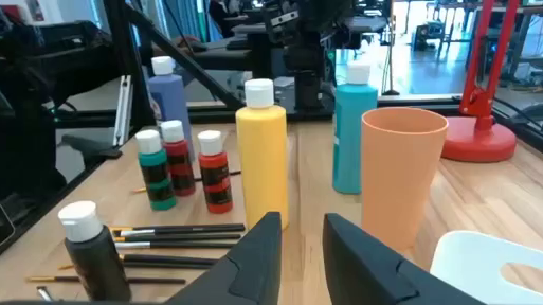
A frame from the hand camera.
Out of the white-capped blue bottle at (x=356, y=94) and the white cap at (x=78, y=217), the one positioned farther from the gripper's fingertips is the white-capped blue bottle.
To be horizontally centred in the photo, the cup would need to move left.
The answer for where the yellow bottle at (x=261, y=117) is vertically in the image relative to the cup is up.
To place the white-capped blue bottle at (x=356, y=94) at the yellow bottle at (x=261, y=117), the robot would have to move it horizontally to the left in the image.
